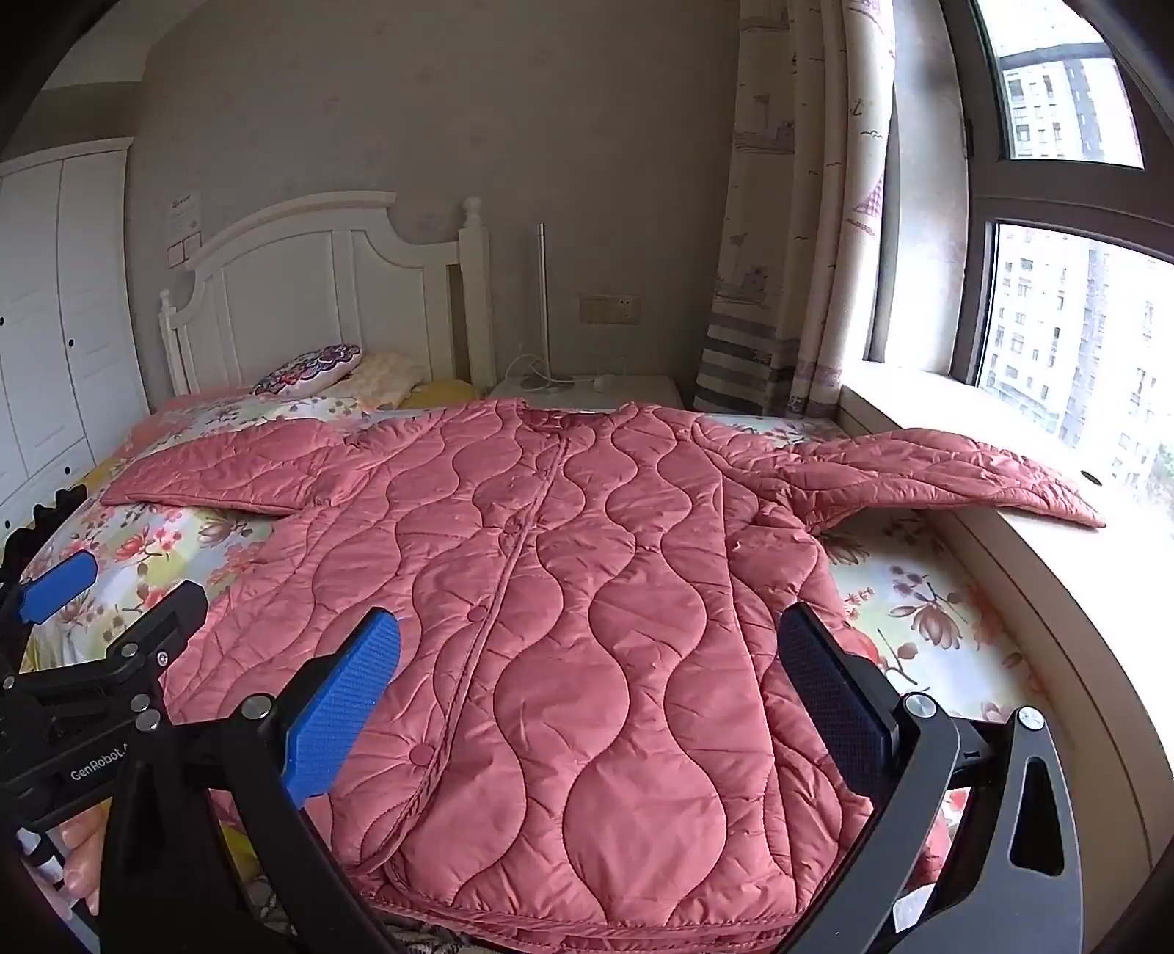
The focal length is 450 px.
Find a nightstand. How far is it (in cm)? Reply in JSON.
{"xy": [605, 392], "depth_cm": 121.7}
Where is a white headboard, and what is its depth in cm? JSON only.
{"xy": [307, 273], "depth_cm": 118.2}
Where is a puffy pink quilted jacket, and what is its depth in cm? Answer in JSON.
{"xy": [588, 759], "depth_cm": 20.0}
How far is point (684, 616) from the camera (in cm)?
29.3
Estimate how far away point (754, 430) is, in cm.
63.0
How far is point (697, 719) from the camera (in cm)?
22.0
